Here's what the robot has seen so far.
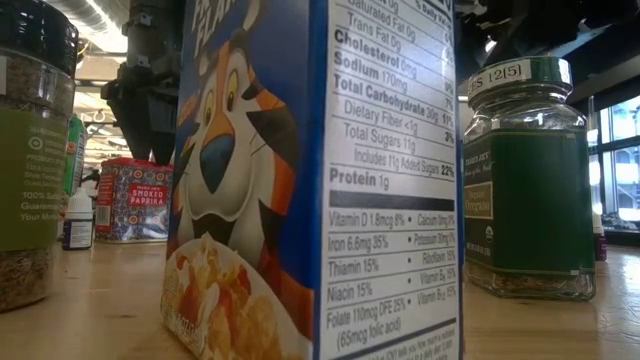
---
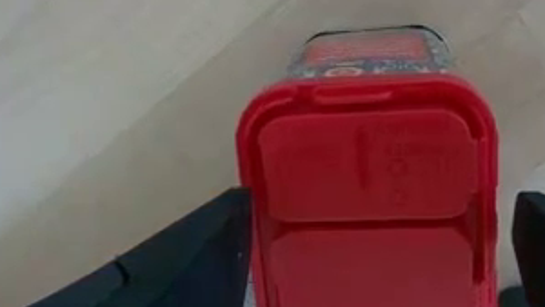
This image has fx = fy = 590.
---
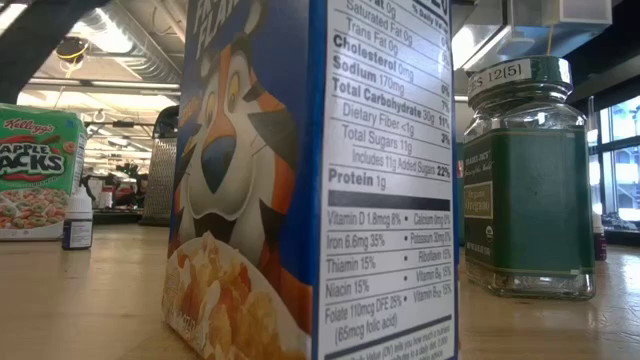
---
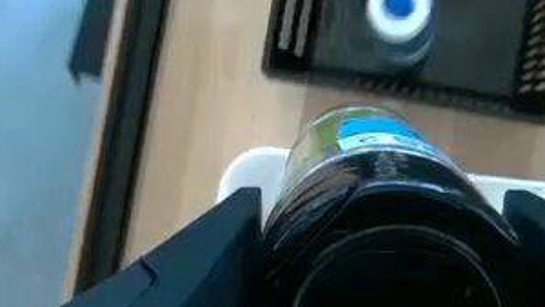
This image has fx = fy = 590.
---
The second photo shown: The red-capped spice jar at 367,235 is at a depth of 11.0 cm.
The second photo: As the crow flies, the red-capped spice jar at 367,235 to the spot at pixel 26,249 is 15.8 cm.
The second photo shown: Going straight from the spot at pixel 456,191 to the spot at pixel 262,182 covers 3.6 cm.
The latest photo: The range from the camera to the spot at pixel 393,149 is 10.2 cm.
